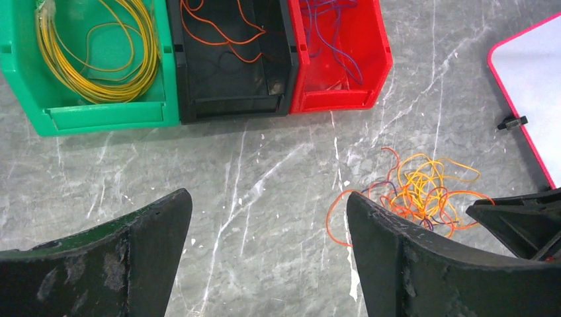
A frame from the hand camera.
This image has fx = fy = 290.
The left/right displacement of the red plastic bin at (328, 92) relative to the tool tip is six centimetres right.
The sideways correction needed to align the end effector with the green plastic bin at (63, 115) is eighteen centimetres left.
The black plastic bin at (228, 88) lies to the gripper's left.
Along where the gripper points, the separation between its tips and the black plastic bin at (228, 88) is twenty centimetres.
